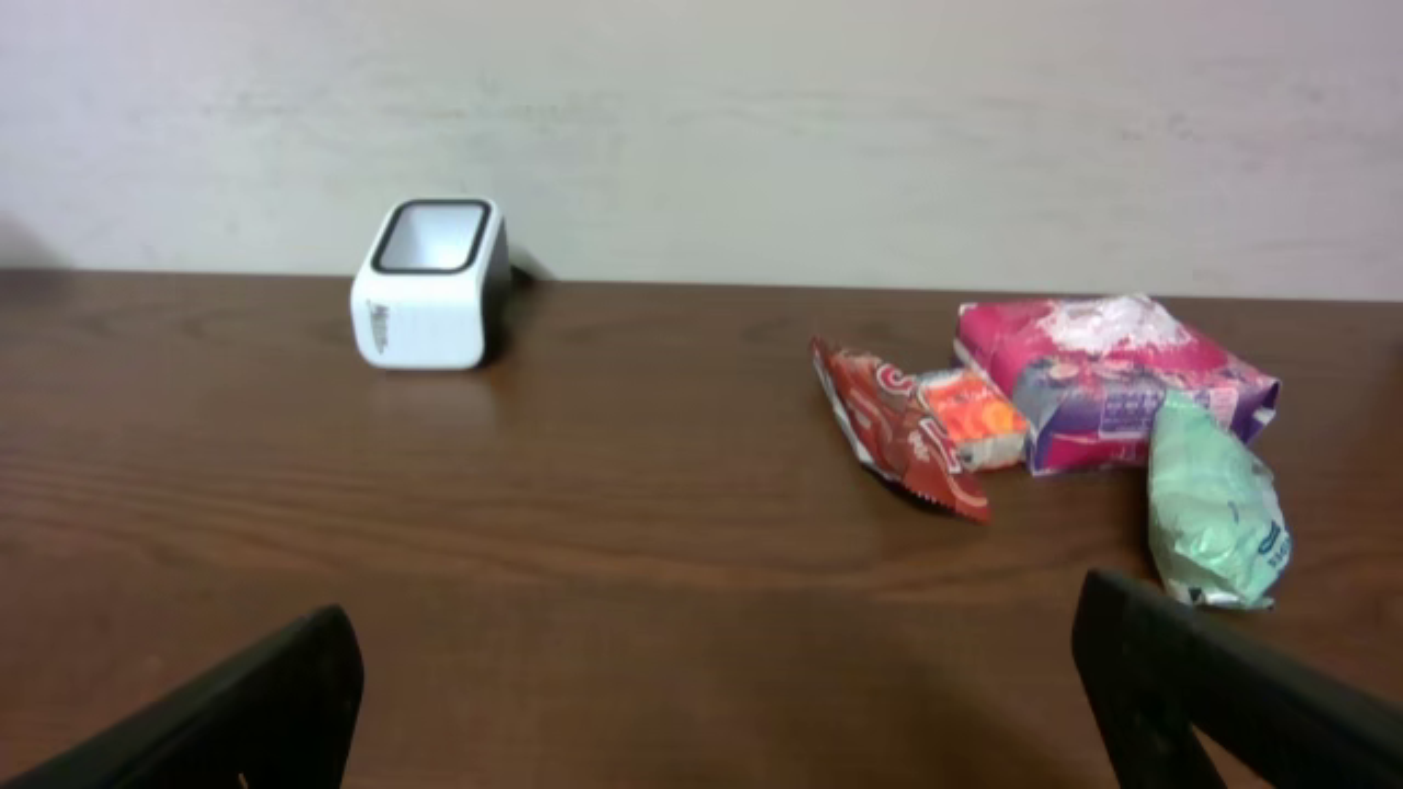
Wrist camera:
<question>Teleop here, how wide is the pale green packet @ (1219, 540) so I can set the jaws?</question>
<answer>Something like 52 mm.</answer>
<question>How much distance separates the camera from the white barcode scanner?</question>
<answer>Roughly 454 mm.</answer>
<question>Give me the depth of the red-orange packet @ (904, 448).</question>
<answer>About 362 mm from the camera.</answer>
